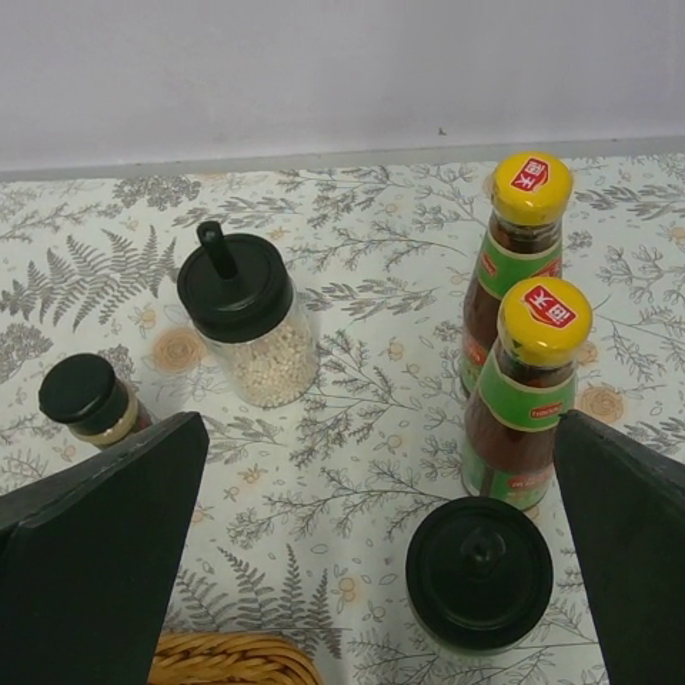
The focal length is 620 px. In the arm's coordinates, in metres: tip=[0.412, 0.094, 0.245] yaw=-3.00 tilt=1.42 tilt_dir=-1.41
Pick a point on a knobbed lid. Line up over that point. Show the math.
Knobbed lid: pixel (481, 574)
Spot straight below the gripper: (410, 555)
Error right in the image ≈ 0.029 m
Error up in the image ≈ -0.011 m
Image right, in the arm's axes = (cos(yaw), sin(yaw)) = (cos(-3.00), sin(-3.00)) = (-0.990, -0.141)
Image up, in the arm's axes = (-sin(yaw), cos(yaw)) = (0.141, -0.990)
Move = error right * image right + error up * image up = 0.029 * (-0.990, -0.141) + (-0.011) * (0.141, -0.990) = (-0.030, 0.007) m
Goal = tip + move = (0.412, 0.094) + (-0.030, 0.007) = (0.382, 0.101) m
Distance to move = sqrt((-0.030)^2 + 0.007^2) = 0.031 m
Lined up to begin with (within 0.02 m)? 0.031 >= 0.02, so no
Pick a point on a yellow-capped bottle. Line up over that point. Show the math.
Yellow-capped bottle: pixel (523, 398)
Spot straight below the gripper: (410, 555)
Error right in the image ≈ 0.049 m
Error up in the image ≈ 0.051 m
Image right, in the arm's axes = (cos(yaw), sin(yaw)) = (cos(-3.00), sin(-3.00)) = (-0.990, -0.141)
Image up, in the arm's axes = (-sin(yaw), cos(yaw)) = (0.141, -0.990)
Move = error right * image right + error up * image up = 0.049 * (-0.990, -0.141) + 0.051 * (0.141, -0.990) = (-0.041, -0.057) m
Goal = tip + move = (0.412, 0.094) + (-0.041, -0.057) = (0.371, 0.037) m
Distance to move = sqrt((-0.041)^2 + (-0.057)^2) = 0.070 m
Lined up to begin with (within 0.02 m)? 0.070 >= 0.02, so no
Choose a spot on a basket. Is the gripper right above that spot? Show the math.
Basket: pixel (199, 657)
Spot straight below the gripper: (410, 555)
Error right in the image ≈ -0.105 m
Error up in the image ≈ -0.036 m
Image right, in the arm's axes = (cos(yaw), sin(yaw)) = (cos(-3.00), sin(-3.00)) = (-0.990, -0.141)
Image up, in the arm's axes = (-sin(yaw), cos(yaw)) = (0.141, -0.990)
Move = error right * image right + error up * image up = -0.105 * (-0.990, -0.141) + (-0.036) * (0.141, -0.990) = (0.099, 0.050) m
Goal = tip + move = (0.412, 0.094) + (0.099, 0.050) = (0.511, 0.144) m
Distance to move = sqrt(0.099^2 + 0.050^2) = 0.111 m
Lined up (within 0.02 m)? 0.111 >= 0.02, so no
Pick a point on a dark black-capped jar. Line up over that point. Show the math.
Dark black-capped jar: pixel (90, 403)
Spot straight below the gripper: (410, 555)
Error right in the image ≈ -0.164 m
Error up in the image ≈ 0.080 m
Image right, in the arm's axes = (cos(yaw), sin(yaw)) = (cos(-3.00), sin(-3.00)) = (-0.990, -0.141)
Image up, in the arm's axes = (-sin(yaw), cos(yaw)) = (0.141, -0.990)
Move = error right * image right + error up * image up = -0.164 * (-0.990, -0.141) + 0.080 * (0.141, -0.990) = (0.174, -0.056) m
Goal = tip + move = (0.412, 0.094) + (0.174, -0.056) = (0.586, 0.038) m
Distance to move = sqrt(0.174^2 + (-0.056)^2) = 0.183 m
Lined up to begin with (within 0.02 m)? 0.183 >= 0.02, so no
